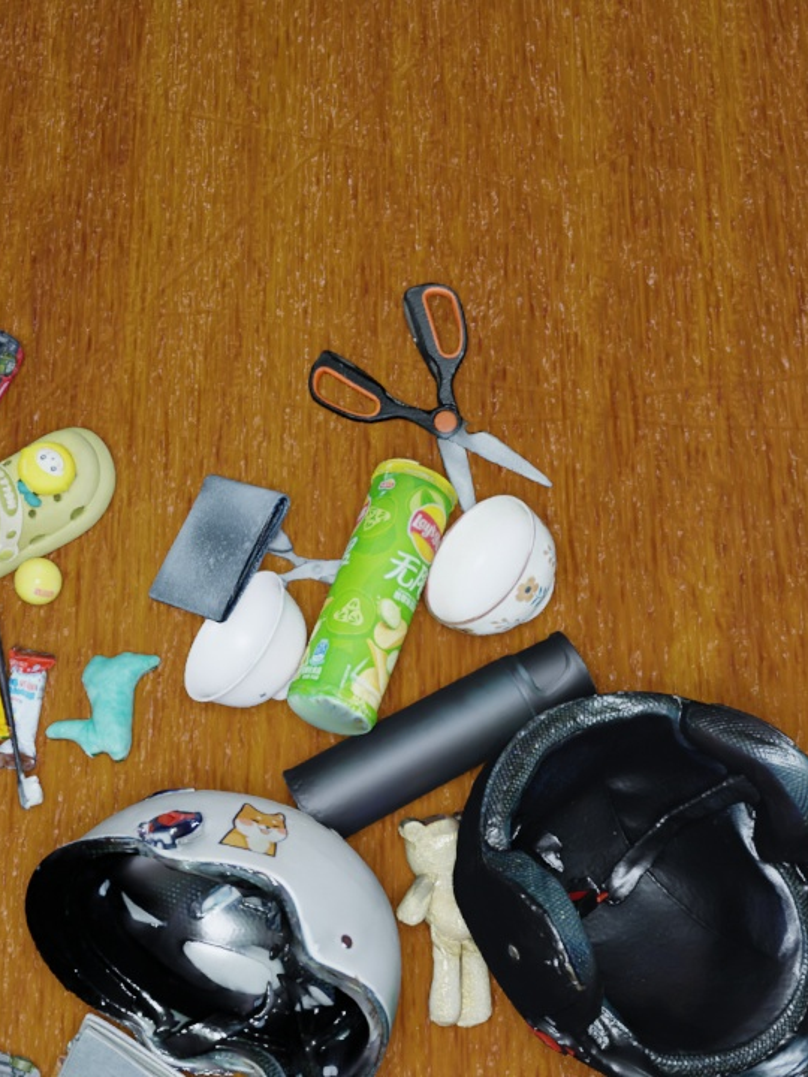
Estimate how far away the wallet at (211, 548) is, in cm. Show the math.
Edge pixels: (252, 484), (187, 612)
Physical span parallel to the image plane ≈ 11.9 cm
Span in pixels = sqrt((252 - 187)^2 + (612 - 484)^2) = 144 px
Focal length ≈ 1370 px
Distance from the camera = focal length * physical span / span in pixels = 1370 * 11.9 / 144 = 113.2 cm
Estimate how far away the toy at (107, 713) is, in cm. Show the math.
Edge pixels: (122, 652), (87, 755)
Physical span parallel to the image plane ≈ 9.0 cm
Span in pixels = sqrt((122 - 87)^2 + (755 - 652)^2) = 109 px
Distance from the camera = focal length * physical span / span in pixels = 1370 * 9.0 / 109 = 113.1 cm
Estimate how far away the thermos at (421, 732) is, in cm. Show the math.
Edge pixels: (300, 810), (580, 657)
Physical span parallel to the image plane ≈ 24.5 cm
Span in pixels = sqrt((580 - 300)^2 + (810 - 657)^2) = 319 px
Distance from the camera = focal length * physical span / span in pixels = 1370 * 24.5 / 319 = 105.2 cm
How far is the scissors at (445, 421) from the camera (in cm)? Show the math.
Edge pixels: (445, 285), (545, 486)
Physical span parallel to the image plane ≈ 19.0 cm
Span in pixels = sqrt((545 - 445)^2 + (486 - 285)^2) = 225 px
Distance from the camera = focal length * physical span / span in pixels = 1370 * 19.0 / 225 = 115.7 cm
